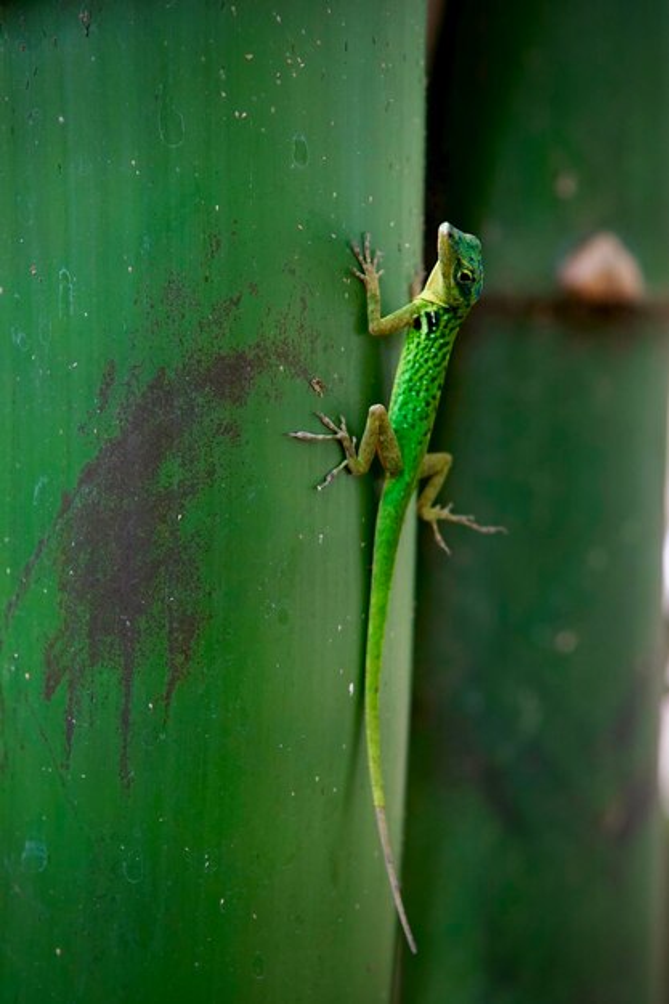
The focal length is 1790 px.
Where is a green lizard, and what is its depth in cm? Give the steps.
Pixel: (405, 454)
Edges: (411, 948), (443, 223)
Size in the image = √((443 - 411)² + (948 - 223)²) = 726 px
Physical size ≈ 16.5 cm
Distance = focal length · physical size / size in the image = 1790 · 16.5 / 726 = 40.7 cm
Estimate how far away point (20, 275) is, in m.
0.278
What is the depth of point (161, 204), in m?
0.270
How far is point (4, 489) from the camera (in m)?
0.281
